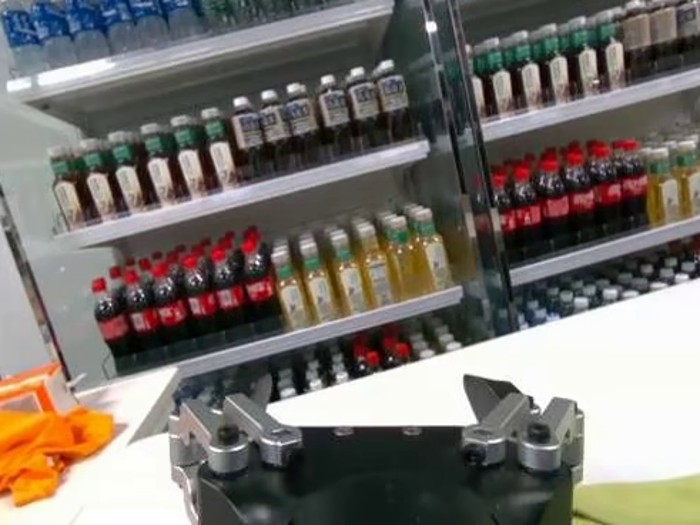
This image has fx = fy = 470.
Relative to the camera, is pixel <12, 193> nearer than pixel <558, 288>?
yes
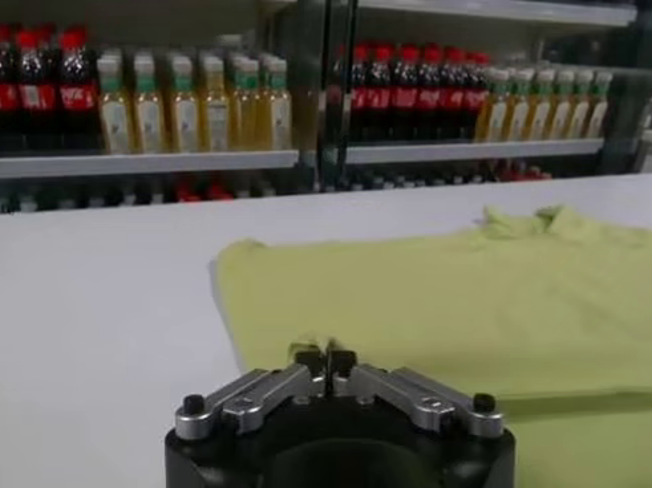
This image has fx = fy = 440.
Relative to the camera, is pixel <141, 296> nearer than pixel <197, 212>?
yes
